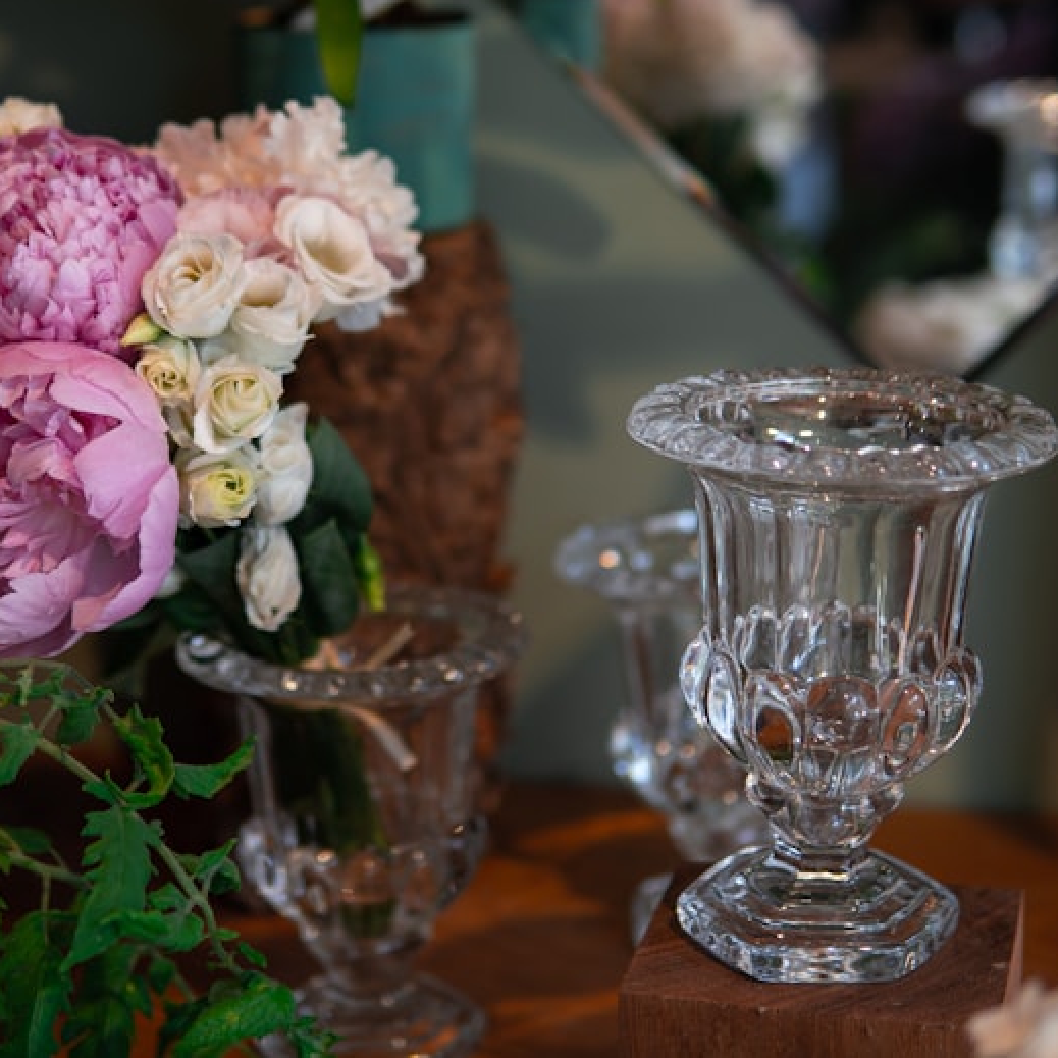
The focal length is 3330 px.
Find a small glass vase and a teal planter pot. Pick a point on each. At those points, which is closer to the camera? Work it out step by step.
Small glass vase: at (832, 639), depth: about 107.1 cm
Teal planter pot: at (388, 100), depth: about 137.1 cm
Comparison: 107.1 < 137.1
Closer: small glass vase
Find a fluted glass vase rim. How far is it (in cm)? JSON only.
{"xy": [800, 461], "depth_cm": 103.7}
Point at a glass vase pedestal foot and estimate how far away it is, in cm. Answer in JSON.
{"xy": [818, 918], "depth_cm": 108.5}
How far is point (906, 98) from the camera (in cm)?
160.1
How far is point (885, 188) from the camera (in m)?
1.594
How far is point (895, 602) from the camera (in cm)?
107.2
